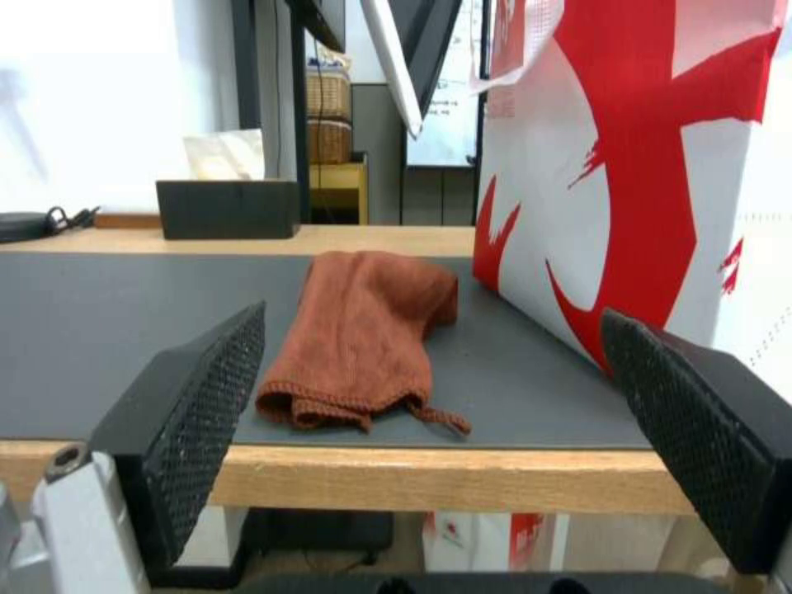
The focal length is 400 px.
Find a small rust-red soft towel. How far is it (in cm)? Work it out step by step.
Position in the image: (353, 360)
Endpoints: (362, 428), (368, 252)
Apparent size = √((368 - 362)² + (428 - 252)²) = 176 px
Real size ≈ 11.6 cm
Depth = focal length · real size / apparent size = 400 · 11.6 / 176 = 26.4 cm
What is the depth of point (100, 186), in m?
0.902
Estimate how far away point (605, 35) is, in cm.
26.5
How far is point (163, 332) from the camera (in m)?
0.353
